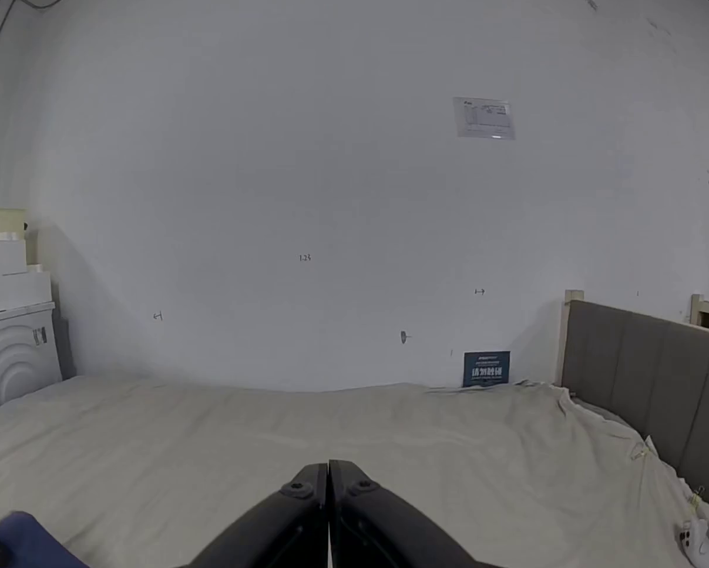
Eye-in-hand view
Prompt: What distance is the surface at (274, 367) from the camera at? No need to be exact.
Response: Somewhere near 1174 mm.

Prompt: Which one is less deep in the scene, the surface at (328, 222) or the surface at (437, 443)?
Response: Closer: the surface at (437, 443)

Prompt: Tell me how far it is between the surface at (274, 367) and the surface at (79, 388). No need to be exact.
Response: Somewhere around 805 mm.

